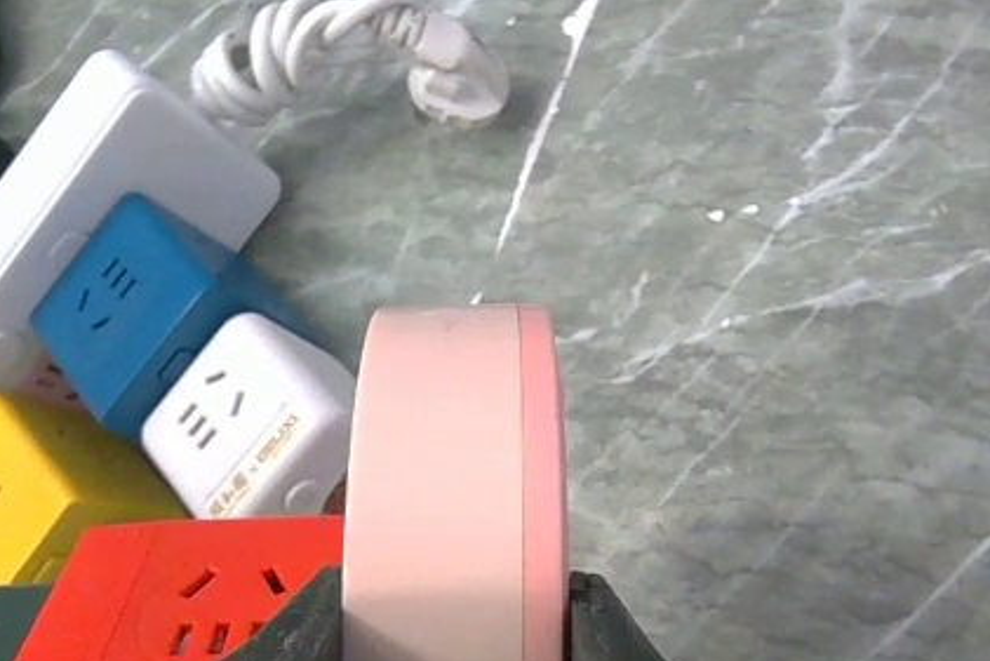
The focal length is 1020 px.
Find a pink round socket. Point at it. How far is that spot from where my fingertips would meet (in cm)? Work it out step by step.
Where the fingertips would meet: pixel (463, 592), depth ~ 14.9 cm
Pink round socket: pixel (455, 445), depth ~ 13.3 cm
Ahead = object depth - fingertip depth = 13.3 - 14.9 = -1.6 cm
Right of the fingertips ~ 0.0 cm
Down from the fingertips ~ -2.1 cm
Straight-line distance = sqrt(ahead**2 + right**2 + down**2) = sqrt((-1.6)**2 + 0.0**2 + (-2.1)**2) = 2.6 cm
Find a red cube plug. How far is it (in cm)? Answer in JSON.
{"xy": [168, 608], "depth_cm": 17.6}
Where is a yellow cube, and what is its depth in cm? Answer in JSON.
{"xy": [8, 485], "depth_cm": 33.4}
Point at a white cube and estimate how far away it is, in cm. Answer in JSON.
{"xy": [248, 441], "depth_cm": 30.1}
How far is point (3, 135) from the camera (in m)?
0.46
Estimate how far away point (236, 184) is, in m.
0.36
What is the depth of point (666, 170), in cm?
33.2
